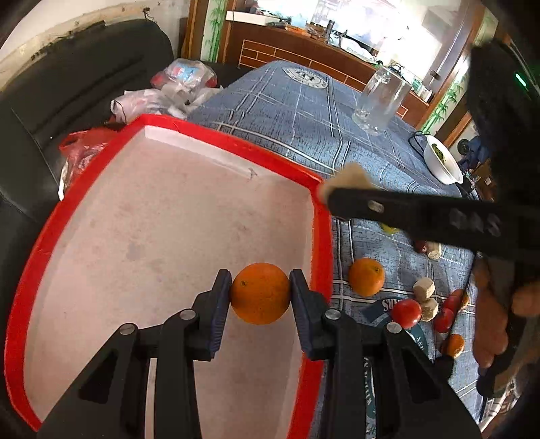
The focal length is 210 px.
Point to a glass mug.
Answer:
[377,101]

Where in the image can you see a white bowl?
(441, 161)

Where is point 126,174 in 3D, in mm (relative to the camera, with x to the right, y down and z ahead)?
(-119, -42, 155)

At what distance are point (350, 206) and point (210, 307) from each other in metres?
0.090

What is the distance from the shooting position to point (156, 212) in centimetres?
15.1

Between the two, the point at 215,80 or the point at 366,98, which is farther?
the point at 215,80

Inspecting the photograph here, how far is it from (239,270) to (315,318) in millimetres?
87

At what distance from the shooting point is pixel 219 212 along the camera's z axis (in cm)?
17.2

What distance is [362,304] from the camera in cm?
16.9

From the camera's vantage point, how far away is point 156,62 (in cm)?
69.8

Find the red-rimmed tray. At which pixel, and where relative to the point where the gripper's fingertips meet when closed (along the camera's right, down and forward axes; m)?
(322,243), offset (0.052, -0.017, 0.038)

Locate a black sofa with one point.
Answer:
[68,88]

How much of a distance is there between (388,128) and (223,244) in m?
0.526

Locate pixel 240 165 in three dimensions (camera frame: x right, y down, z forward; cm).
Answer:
(-1.9, -5.7, 20.3)

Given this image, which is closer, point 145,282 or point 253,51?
point 145,282

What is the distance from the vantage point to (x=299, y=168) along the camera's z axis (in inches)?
7.76

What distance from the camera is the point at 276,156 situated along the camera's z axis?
0.632ft

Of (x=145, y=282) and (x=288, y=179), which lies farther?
(x=288, y=179)

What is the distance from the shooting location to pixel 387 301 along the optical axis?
176mm

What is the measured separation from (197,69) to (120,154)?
0.766 metres

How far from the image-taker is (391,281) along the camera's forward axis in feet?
0.625
